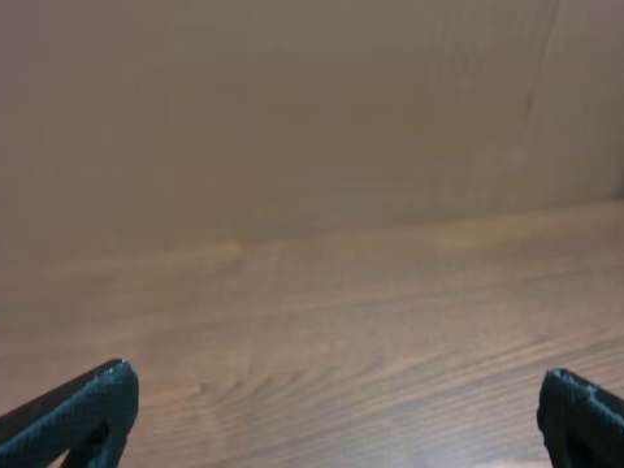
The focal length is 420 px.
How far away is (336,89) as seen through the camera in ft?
1.687

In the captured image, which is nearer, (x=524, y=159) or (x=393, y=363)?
(x=393, y=363)

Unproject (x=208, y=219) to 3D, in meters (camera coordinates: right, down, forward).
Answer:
(-0.145, -0.021, 0.612)

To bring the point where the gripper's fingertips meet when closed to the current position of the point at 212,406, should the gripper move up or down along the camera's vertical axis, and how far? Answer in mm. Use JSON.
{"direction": "down", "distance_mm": 130}

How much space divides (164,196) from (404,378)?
388mm

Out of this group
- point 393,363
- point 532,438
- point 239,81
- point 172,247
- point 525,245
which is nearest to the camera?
point 532,438

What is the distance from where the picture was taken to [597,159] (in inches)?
24.46

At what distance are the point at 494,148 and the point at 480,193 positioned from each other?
74mm

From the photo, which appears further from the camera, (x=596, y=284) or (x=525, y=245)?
(x=525, y=245)

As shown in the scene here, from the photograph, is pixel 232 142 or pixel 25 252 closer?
pixel 232 142

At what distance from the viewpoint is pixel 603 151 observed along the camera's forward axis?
61.3 cm

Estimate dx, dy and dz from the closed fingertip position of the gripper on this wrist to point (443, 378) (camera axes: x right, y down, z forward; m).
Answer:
(0.126, 0.111, 0.316)

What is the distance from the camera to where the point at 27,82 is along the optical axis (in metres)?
0.480

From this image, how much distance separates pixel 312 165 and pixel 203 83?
16.9cm

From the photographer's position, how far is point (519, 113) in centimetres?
56.0

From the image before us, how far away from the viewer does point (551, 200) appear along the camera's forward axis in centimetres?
66.1

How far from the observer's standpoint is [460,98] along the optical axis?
537 mm

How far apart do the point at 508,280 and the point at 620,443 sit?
0.504m

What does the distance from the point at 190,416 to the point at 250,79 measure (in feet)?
1.201

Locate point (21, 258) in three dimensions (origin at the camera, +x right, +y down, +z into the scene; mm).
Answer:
(-409, 34, 623)

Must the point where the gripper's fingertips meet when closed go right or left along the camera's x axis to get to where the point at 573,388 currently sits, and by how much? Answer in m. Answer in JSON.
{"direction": "right", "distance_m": 0.046}

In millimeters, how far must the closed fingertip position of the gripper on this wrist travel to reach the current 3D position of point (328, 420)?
321

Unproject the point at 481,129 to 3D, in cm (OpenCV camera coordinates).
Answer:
(23.5, -14.5, 56.8)

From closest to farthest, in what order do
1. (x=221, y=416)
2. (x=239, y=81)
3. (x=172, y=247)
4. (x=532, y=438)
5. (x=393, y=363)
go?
(x=532, y=438) < (x=221, y=416) < (x=393, y=363) < (x=239, y=81) < (x=172, y=247)

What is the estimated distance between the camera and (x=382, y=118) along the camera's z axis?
544mm

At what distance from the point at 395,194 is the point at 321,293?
0.194 meters

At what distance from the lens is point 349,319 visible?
1.610 feet
